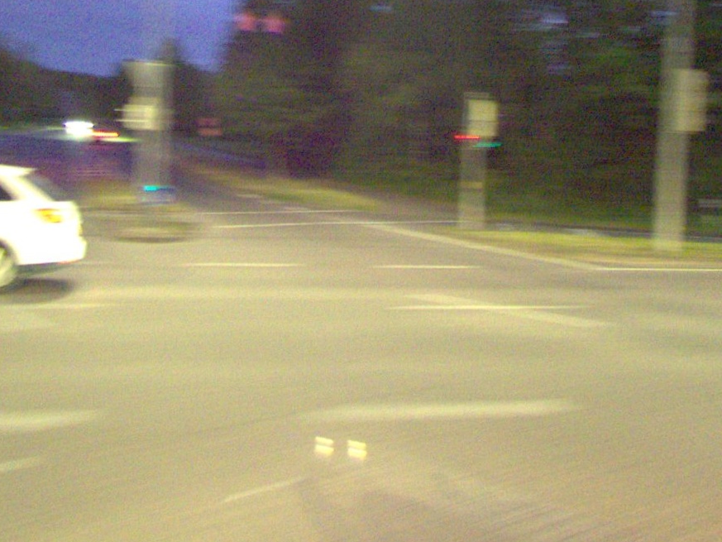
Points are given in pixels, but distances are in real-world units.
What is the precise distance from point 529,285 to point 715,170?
20.3 meters

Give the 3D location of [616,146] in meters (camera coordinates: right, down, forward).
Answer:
(9.02, -4.34, 30.34)

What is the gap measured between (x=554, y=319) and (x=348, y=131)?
116 feet

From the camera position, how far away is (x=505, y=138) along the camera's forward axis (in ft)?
111

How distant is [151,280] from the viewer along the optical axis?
10.1 metres

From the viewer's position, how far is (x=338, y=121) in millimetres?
43365

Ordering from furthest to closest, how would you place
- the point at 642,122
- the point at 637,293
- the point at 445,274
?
the point at 642,122
the point at 445,274
the point at 637,293

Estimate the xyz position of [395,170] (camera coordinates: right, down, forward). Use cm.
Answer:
(149, -431, 3664)

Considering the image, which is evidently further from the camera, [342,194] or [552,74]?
[342,194]

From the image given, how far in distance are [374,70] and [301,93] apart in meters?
4.85

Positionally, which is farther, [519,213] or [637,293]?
[519,213]

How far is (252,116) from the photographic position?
120 feet

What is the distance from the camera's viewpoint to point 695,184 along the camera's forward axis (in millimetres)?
28950

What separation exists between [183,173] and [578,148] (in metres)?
24.0

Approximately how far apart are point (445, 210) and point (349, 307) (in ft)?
69.0

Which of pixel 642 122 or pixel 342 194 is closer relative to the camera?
pixel 642 122

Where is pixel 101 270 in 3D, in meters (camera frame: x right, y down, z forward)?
(-3.52, 0.01, 10.84)

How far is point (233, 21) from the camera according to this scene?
1440 inches

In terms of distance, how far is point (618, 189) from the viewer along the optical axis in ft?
98.7

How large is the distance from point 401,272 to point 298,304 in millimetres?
3515

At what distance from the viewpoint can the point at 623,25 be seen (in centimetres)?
3355

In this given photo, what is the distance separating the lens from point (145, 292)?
9117 millimetres

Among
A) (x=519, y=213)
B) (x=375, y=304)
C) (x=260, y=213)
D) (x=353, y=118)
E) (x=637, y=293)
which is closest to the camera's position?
(x=375, y=304)
